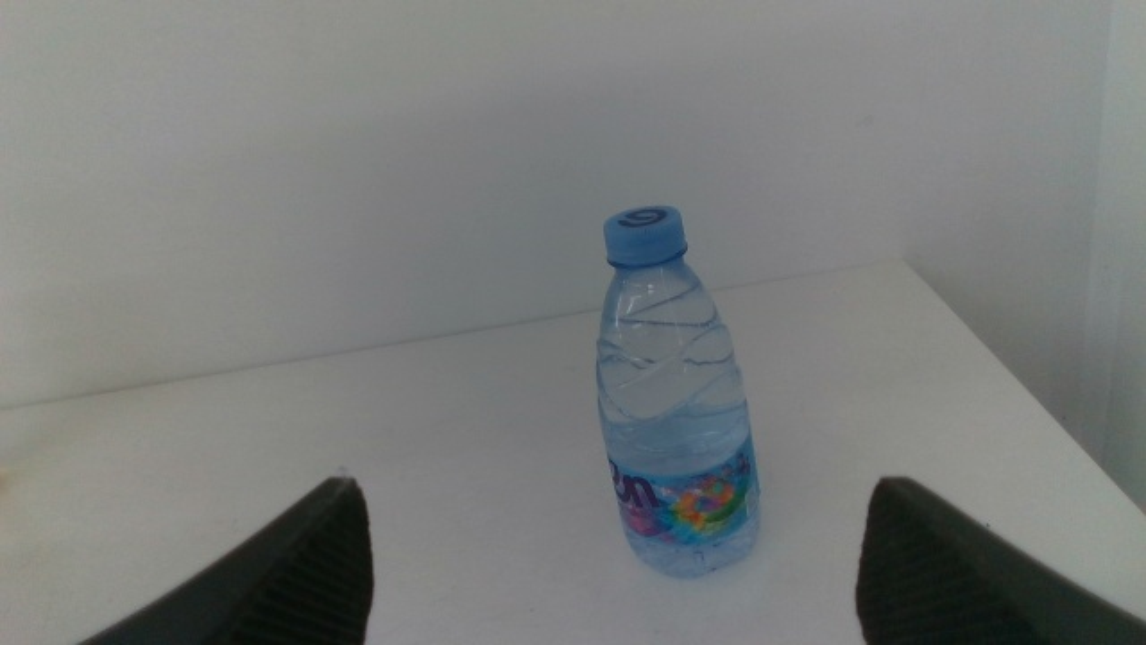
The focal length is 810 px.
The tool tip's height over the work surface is 0.19 metres.
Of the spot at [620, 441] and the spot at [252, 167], the spot at [620, 441] is lower.
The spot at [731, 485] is 0.05 metres above the work surface.
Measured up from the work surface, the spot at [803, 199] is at 0.06 metres.
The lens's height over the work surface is 0.26 metres.
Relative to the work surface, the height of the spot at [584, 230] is 0.07 metres.
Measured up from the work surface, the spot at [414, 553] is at 0.00 metres.
